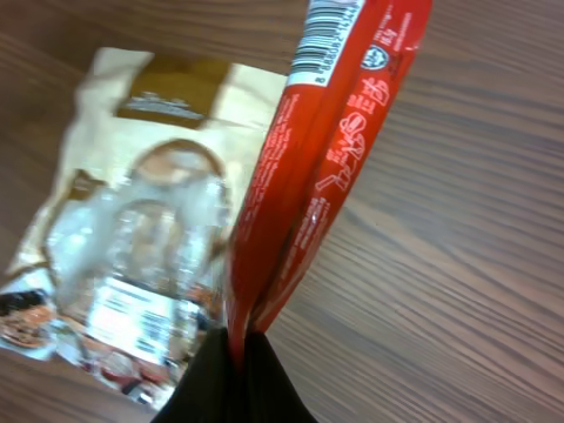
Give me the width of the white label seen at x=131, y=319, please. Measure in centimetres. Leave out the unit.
4.8

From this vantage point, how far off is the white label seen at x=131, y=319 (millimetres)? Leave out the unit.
223

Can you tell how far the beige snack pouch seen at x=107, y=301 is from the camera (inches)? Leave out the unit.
8.8

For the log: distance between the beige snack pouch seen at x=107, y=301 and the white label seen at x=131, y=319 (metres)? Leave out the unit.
0.018

